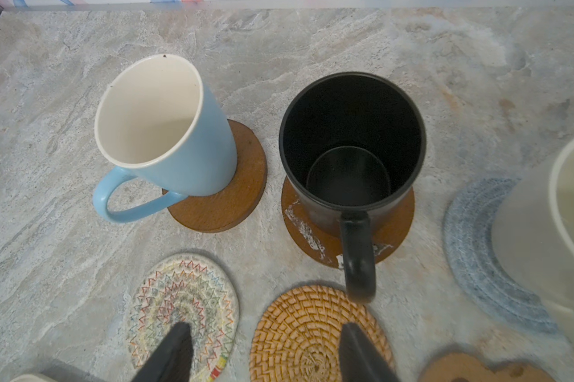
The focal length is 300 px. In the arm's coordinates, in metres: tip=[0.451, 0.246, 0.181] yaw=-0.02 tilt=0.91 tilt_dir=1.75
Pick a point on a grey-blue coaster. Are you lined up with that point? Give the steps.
Grey-blue coaster: pixel (470, 258)
Where the gripper would land, going straight down: (311, 321)
Error right in the picture ≈ 0.120 m
Error up in the picture ≈ 0.039 m
Picture right, in the arm's axes = (cos(yaw), sin(yaw)) = (cos(-0.02), sin(-0.02)) = (1.000, -0.020)
Picture up, in the arm's axes = (-sin(yaw), cos(yaw)) = (0.020, 1.000)
Move = error right × picture right + error up × picture up = 0.120 × (1.000, -0.020) + 0.039 × (0.020, 1.000) = (0.121, 0.037) m
Goal = tip + move = (0.451, 0.246) + (0.121, 0.037) = (0.572, 0.283) m
Length of the move = √(0.121² + 0.037²) = 0.127 m
Lined up (within 0.02 m)? 0.127 ≥ 0.02, so no
